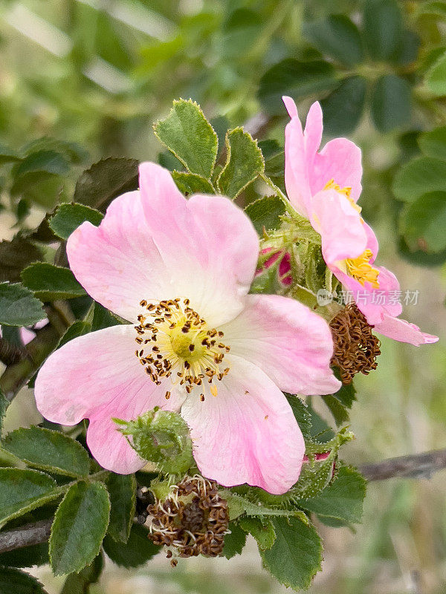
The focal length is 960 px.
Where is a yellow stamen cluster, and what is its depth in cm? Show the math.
Location: (179, 345)
Opposite edges: (140, 303), (216, 394)
Span in the image = sqrt((216 - 140)**2 + (394 - 303)**2) = 119 px
Actual span ~ 1.7 cm
Distance from the camera = focal length * actual span / span in the image = 960 * 1.7 / 119 = 13.7 cm
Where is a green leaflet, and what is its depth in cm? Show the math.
Location: (79, 527)
Opposite edges: (62, 575), (95, 482)
Span in the image = sqrt((95 - 62)**2 + (575 - 482)**2) = 99 px
Actual span ~ 1.4 cm
Distance from the camera = focal length * actual span / span in the image = 960 * 1.4 / 99 = 13.6 cm
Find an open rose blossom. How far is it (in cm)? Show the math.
Location: (187, 338)
Opposite edges: (109, 207), (281, 492)
Span in the image = sqrt((281 - 109)**2 + (492 - 207)**2) = 333 px
Actual span ~ 4.6 cm
Distance from the camera = focal length * actual span / span in the image = 960 * 4.6 / 333 = 13.3 cm
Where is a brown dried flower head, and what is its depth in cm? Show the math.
Location: (190, 519)
Opposite edges: (165, 546), (217, 488)
Span in the image = sqrt((217 - 165)**2 + (546 - 488)**2) = 78 px
Actual span ~ 1.0 cm
Distance from the camera = focal length * actual span / span in the image = 960 * 1.0 / 78 = 12.3 cm
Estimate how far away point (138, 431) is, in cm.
12.3
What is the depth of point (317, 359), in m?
0.123
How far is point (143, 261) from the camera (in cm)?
13.3
